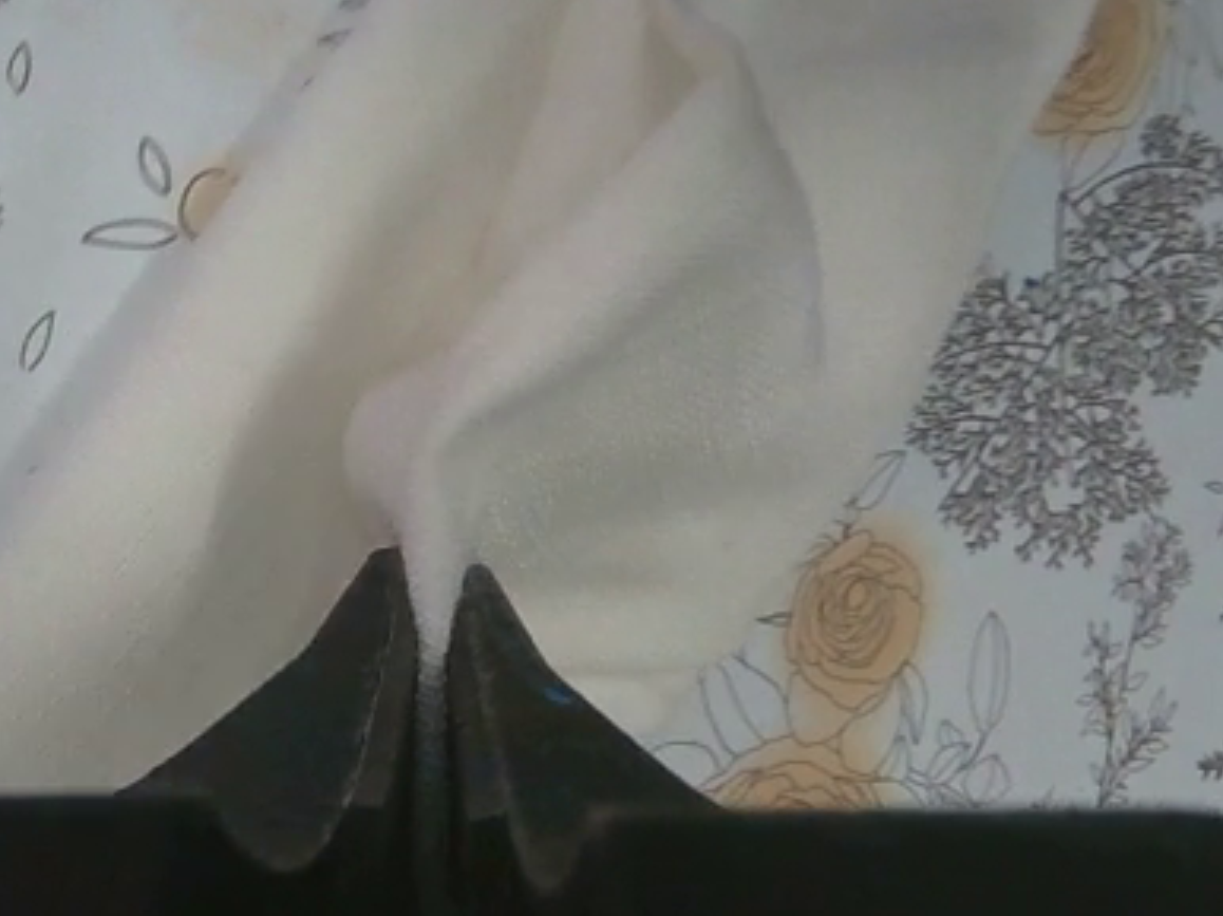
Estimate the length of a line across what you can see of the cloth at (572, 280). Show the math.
Real span ≈ 9.3 cm
Endpoints: (304, 97), (853, 473)
Span in pixels = √((853 - 304)² + (473 - 97)²) = 665 px
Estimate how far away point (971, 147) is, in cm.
18.3
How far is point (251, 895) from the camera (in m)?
0.041
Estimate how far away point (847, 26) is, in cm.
17.4
